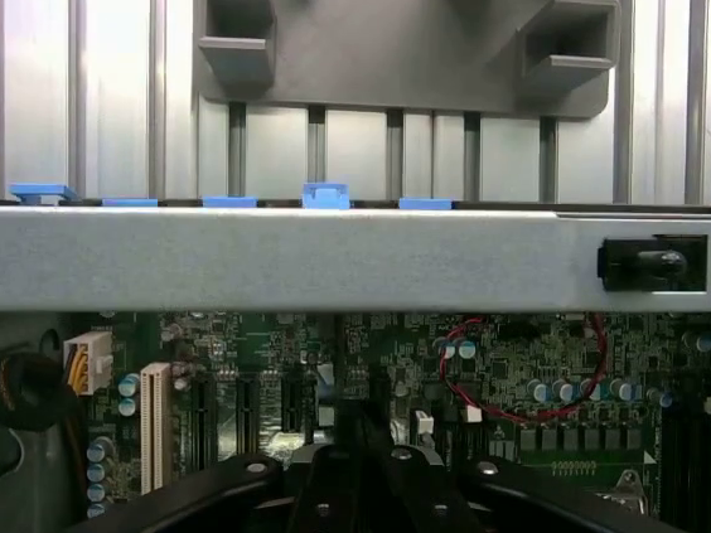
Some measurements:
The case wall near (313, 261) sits 8.1 cm from the camera.
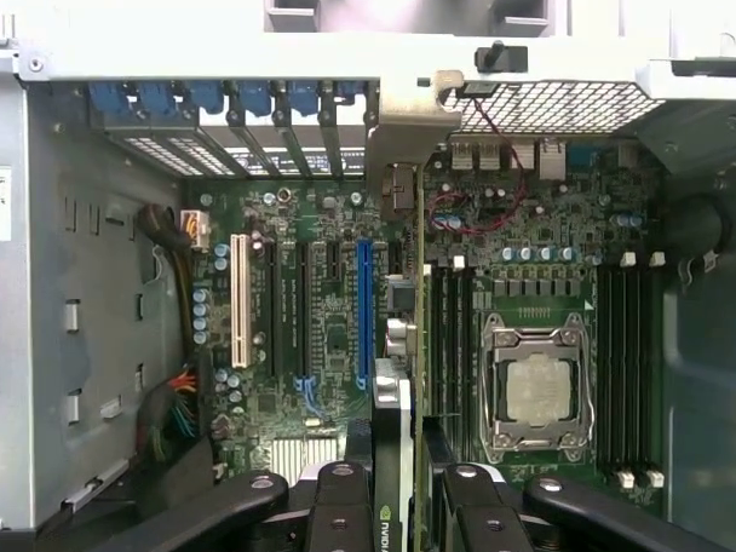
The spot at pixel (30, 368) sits 17.4 cm from the camera.
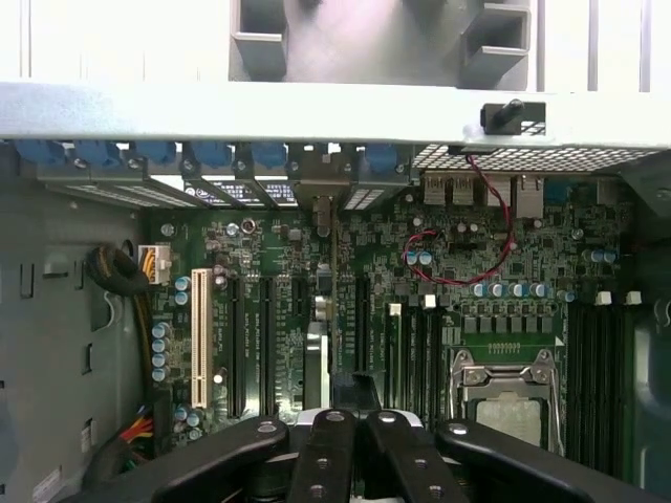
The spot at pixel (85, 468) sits 20.4 cm from the camera.
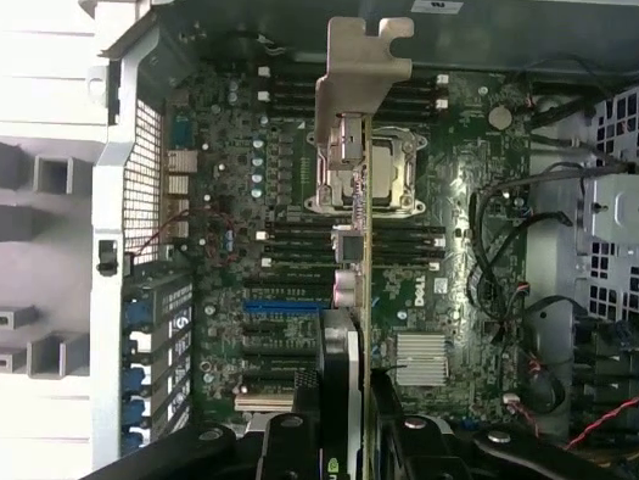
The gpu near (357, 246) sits 15.2 cm from the camera.
